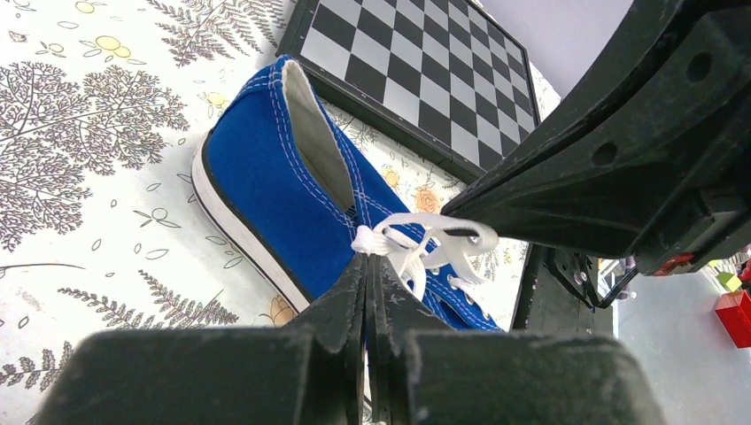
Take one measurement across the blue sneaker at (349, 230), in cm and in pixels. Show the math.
Actual span ≈ 8.0 cm
Edge pixels: (288, 302), (388, 186)
Apparent span = sqrt((388 - 288)^2 + (302 - 186)^2) = 153 px
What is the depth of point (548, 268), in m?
0.371
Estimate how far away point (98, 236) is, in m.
0.167
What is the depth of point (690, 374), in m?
0.467
